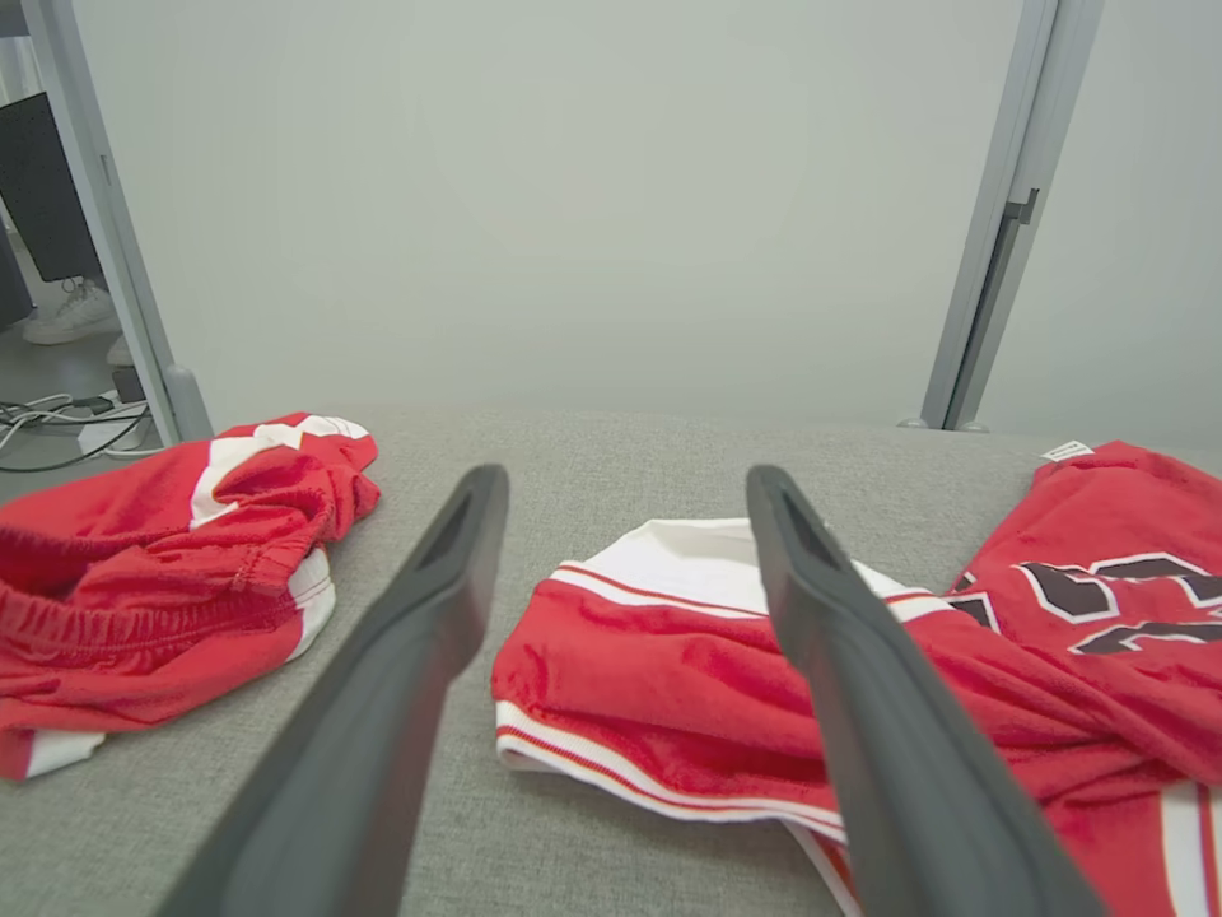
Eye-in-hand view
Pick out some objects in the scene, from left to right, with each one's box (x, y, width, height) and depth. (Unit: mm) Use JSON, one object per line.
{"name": "white shoe", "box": [23, 279, 98, 66], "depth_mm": 1543}
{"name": "white power strip", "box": [78, 416, 70, 39], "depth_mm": 1120}

